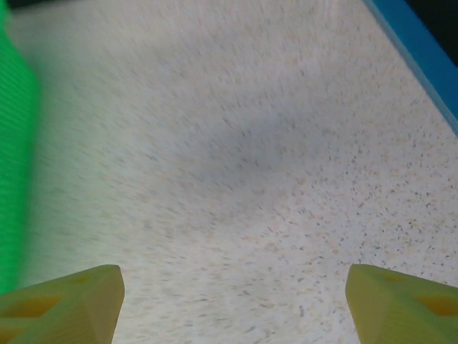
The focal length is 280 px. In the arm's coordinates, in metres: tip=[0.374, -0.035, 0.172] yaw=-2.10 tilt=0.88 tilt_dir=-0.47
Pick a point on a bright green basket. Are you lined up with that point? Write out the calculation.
Bright green basket: at (19, 93)
Going straight down, the gripper lands at: (246, 291)
Error right in the image ≈ -0.225 m
Error up in the image ≈ 0.186 m
Image right, in the arm's axes = (cos(yaw), sin(yaw)) = (cos(-2.10), sin(-2.10)) = (-0.505, -0.863)
Image up, in the arm's axes = (-sin(yaw), cos(yaw)) = (0.863, -0.505)
Move = error right × image right + error up × image up = -0.225 × (-0.505, -0.863) + 0.186 × (0.863, -0.505) = (0.274, 0.100) m
New position = tip + move = (0.374, -0.035) + (0.274, 0.100) = (0.648, 0.065) m
Distance to move = √(0.274² + 0.100²) = 0.292 m
Lined up (within 0.02 m)? 0.292 ≥ 0.02, so no
